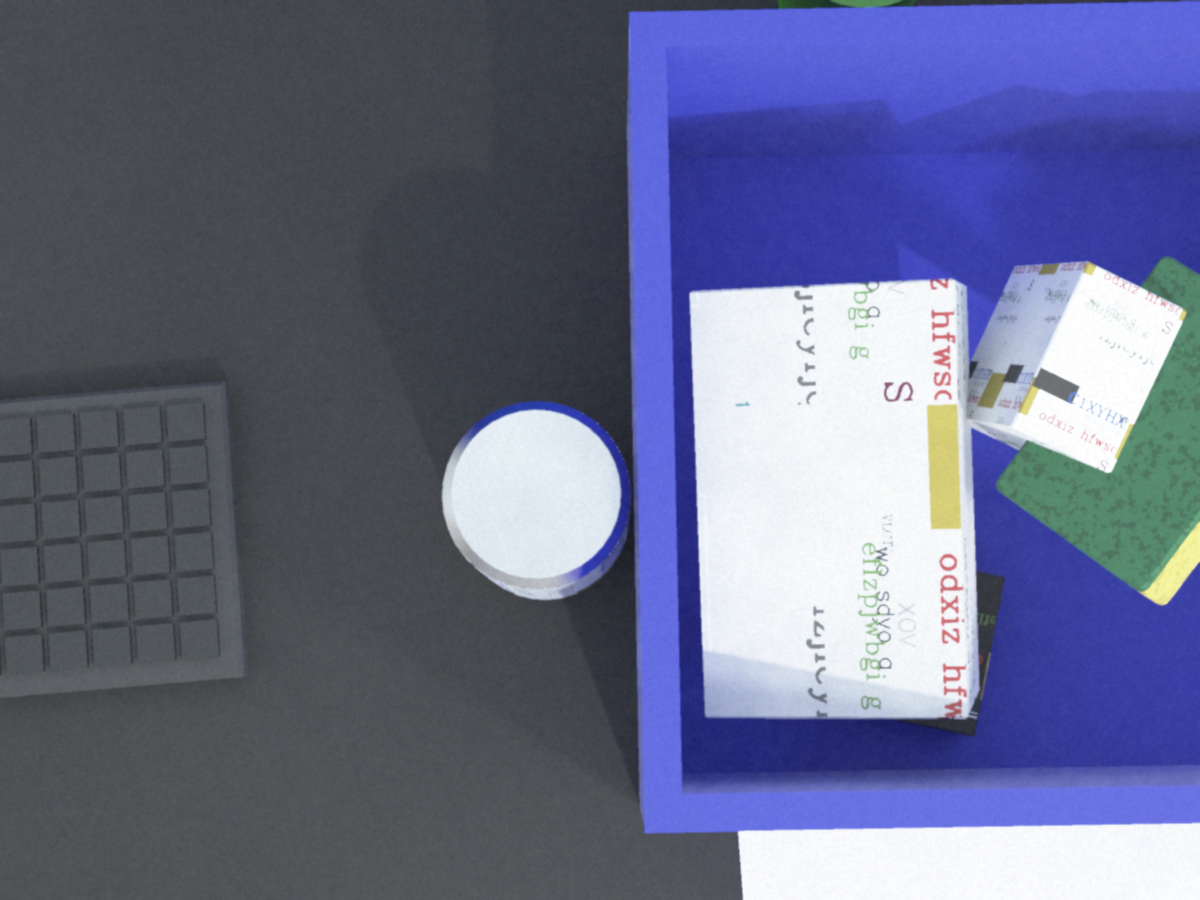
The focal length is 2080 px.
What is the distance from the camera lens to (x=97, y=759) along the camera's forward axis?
91.1 cm

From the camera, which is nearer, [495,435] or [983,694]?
[495,435]

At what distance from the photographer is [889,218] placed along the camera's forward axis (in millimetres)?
932

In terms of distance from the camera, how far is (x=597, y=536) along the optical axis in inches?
31.91

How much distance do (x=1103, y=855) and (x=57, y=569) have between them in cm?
47.1

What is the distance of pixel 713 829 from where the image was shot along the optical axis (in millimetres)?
739

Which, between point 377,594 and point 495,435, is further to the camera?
point 377,594

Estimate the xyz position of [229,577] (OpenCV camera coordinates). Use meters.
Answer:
(-0.161, 0.055, 0.906)

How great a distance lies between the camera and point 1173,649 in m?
0.91

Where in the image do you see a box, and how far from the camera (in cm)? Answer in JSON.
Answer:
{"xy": [835, 501], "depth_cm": 78.1}

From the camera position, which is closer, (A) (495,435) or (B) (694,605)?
(A) (495,435)

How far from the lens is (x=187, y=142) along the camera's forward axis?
94.2cm

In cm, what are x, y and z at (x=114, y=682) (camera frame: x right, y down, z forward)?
(-21.0, 10.1, 90.1)

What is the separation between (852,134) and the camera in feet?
2.95

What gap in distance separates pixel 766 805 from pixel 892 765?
0.18 metres

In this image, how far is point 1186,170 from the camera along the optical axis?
0.93 metres

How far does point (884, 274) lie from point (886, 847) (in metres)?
0.25

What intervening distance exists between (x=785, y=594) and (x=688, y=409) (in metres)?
0.16
